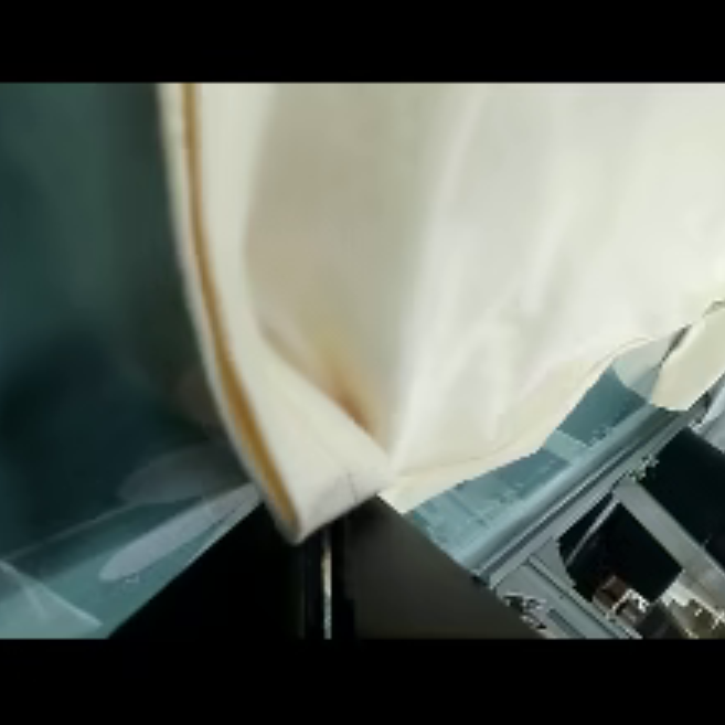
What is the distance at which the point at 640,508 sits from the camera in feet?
2.09

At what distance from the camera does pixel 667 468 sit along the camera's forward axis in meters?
0.68

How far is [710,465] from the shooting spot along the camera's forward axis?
0.68 meters

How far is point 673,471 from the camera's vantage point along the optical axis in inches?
26.77

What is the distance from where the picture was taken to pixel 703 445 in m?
0.70
